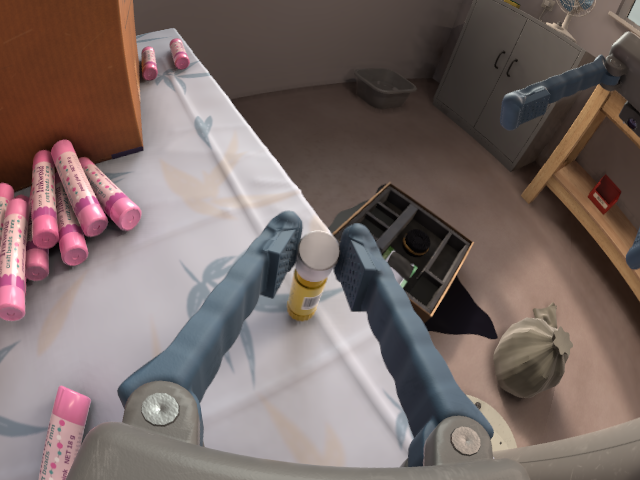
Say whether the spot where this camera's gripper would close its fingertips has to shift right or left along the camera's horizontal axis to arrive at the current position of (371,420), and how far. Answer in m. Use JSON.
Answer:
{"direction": "right", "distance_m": 0.038}

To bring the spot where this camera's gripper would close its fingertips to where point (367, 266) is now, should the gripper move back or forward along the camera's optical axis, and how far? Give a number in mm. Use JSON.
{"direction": "back", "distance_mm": 37}

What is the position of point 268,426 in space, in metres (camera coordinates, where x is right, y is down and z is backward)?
(-0.035, 0.127, -0.190)

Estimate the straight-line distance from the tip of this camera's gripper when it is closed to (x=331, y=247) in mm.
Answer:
12

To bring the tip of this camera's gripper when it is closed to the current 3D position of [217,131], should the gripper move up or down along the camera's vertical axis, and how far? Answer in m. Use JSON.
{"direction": "up", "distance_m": 0.136}

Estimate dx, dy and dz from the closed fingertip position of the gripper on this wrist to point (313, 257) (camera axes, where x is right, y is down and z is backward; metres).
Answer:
(-0.003, 0.007, 0.013)

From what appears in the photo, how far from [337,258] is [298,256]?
0.020 meters

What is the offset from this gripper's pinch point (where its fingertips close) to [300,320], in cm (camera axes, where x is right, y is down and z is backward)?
(-1.4, 6.0, -6.4)

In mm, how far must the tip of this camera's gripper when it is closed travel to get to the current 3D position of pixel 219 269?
117

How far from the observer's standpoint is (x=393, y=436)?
0.646 feet

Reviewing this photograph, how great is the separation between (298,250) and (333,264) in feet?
0.064

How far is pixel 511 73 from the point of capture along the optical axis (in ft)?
4.717

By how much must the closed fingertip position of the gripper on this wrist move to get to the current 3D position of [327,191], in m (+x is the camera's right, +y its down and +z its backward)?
(0.032, -0.202, -1.132)

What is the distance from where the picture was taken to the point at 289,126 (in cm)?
154.9

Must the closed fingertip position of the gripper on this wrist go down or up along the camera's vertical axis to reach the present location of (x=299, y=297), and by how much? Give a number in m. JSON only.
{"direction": "down", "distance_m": 0.036}

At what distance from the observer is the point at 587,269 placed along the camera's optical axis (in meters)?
1.349

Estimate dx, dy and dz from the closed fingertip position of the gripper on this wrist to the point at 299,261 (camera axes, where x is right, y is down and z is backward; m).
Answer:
(-0.010, 0.009, 0.010)

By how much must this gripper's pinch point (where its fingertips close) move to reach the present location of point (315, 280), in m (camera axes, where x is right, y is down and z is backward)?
(-0.002, 0.021, -0.004)

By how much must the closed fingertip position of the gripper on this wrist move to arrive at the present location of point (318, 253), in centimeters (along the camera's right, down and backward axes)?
(0.0, 0.5, 1.2)

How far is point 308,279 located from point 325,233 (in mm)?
30
